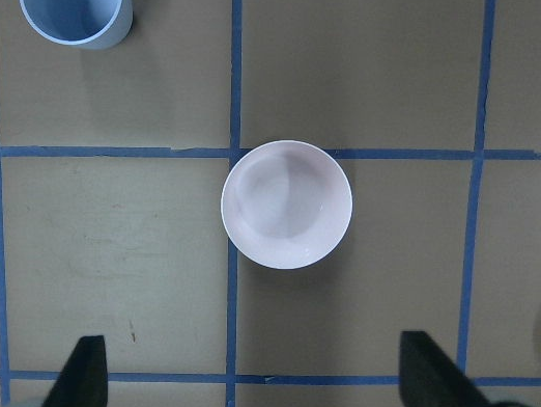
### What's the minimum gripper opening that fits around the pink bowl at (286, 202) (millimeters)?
124 millimeters, roughly.

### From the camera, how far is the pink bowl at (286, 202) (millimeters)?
The pink bowl at (286, 202) sits about 483 millimeters away.

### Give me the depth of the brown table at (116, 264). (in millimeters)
It's 495 millimeters away.

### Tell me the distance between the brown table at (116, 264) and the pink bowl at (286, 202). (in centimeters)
About 18.5 centimeters, straight-line.

